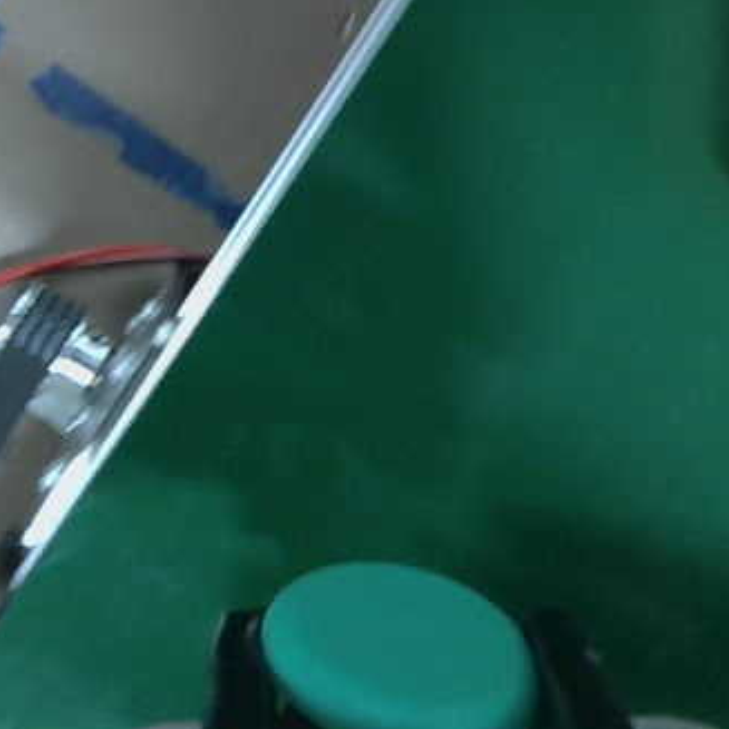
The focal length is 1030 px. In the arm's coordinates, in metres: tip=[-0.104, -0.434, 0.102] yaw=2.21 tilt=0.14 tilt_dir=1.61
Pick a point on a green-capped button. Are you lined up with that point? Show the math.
Green-capped button: at (386, 654)
Going straight down, the gripper lands at: (396, 673)
Error right in the image ≈ -0.004 m
Error up in the image ≈ 0.014 m
Image right, in the arm's axes = (cos(yaw), sin(yaw)) = (cos(2.21), sin(2.21)) = (-0.597, 0.803)
Image up, in the arm's axes = (-sin(yaw), cos(yaw)) = (-0.803, -0.597)
Move = error right × image right + error up × image up = -0.004 × (-0.597, 0.803) + 0.014 × (-0.803, -0.597) = (-0.009, -0.012) m
Target = tip + move = (-0.104, -0.434) + (-0.009, -0.012) = (-0.113, -0.446) m
Length of the move = √((-0.009)² + (-0.012)²) = 0.015 m
Lined up (within 0.02 m)? 0.015 < 0.02, so yes
